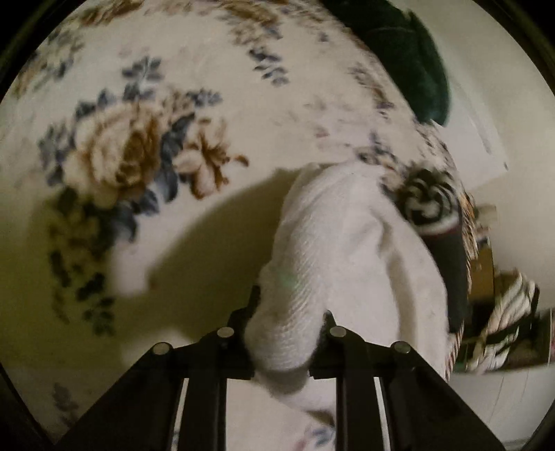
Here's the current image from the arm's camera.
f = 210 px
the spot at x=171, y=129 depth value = 16 cm
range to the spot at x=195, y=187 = 16 cm
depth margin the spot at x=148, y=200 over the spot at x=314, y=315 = 6 cm
